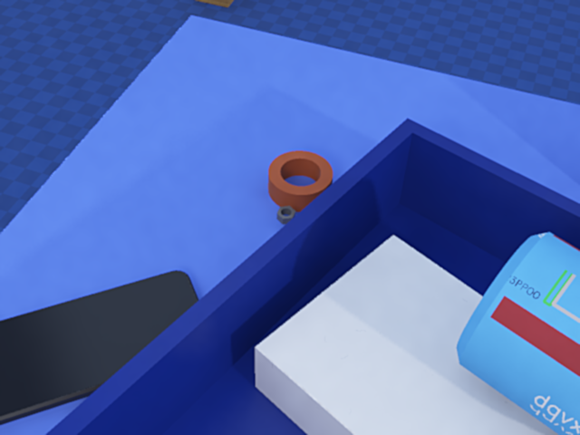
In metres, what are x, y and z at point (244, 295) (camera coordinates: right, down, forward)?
(-0.027, 0.047, 0.442)

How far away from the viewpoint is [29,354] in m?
0.475

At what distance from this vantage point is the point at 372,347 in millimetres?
437

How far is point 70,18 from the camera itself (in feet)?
7.093

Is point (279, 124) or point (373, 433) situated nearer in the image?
point (373, 433)

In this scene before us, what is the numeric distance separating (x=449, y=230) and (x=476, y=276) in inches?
1.82

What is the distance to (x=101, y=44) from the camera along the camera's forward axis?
81.68 inches

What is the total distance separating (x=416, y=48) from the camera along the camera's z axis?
6.897ft

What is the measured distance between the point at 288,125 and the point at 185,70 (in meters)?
0.125

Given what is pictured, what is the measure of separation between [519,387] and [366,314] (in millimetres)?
111

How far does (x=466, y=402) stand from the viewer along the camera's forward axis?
1.358 ft

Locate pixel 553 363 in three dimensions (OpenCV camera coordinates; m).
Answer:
(0.125, 0.069, 0.352)

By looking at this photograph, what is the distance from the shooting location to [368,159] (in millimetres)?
512

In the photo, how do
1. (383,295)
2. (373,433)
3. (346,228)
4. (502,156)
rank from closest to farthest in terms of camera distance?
(373,433) < (383,295) < (346,228) < (502,156)

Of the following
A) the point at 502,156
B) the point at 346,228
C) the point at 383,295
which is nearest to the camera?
the point at 383,295

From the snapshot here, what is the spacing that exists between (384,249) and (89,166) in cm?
26.4

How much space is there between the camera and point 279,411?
458mm

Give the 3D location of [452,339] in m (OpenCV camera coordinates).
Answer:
(0.097, 0.072, 0.443)

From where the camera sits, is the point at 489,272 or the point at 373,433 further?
the point at 489,272

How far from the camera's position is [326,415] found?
16.25 inches

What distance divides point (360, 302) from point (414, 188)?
138 millimetres

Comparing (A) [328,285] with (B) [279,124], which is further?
(B) [279,124]

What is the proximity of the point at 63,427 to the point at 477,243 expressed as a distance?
323mm
